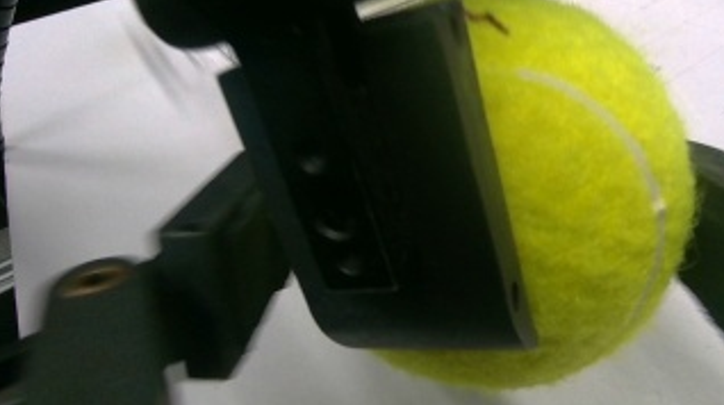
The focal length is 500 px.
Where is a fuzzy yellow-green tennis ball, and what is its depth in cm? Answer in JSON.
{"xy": [583, 119], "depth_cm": 5.3}
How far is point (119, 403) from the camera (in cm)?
4.4
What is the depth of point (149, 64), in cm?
28.9
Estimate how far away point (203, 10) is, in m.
0.035
